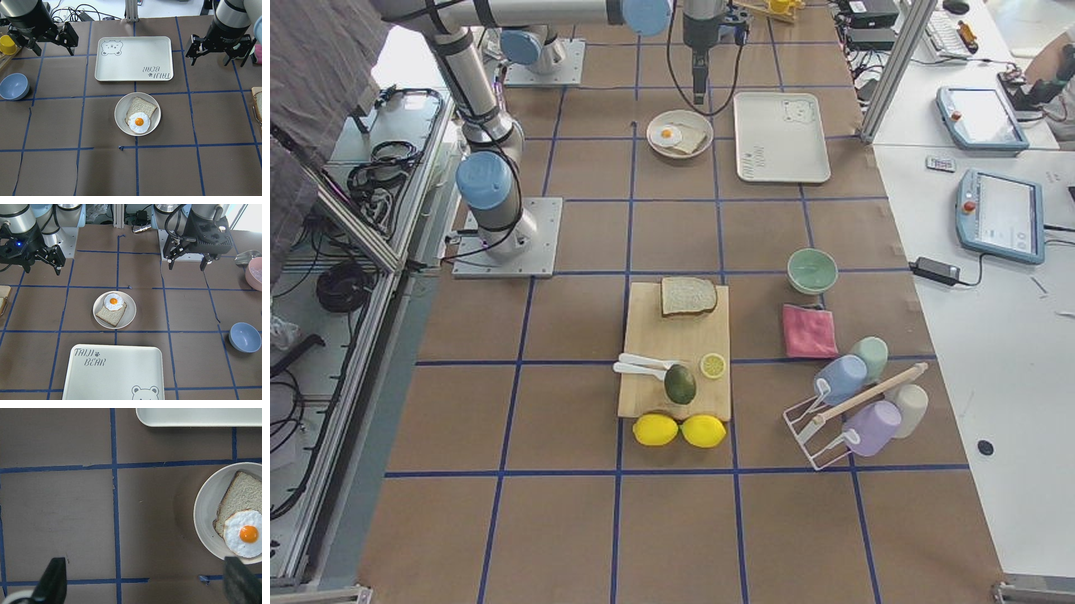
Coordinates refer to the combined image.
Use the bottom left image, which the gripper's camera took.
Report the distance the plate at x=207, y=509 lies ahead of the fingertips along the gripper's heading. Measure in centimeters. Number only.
35.0
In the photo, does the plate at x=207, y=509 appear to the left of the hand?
No
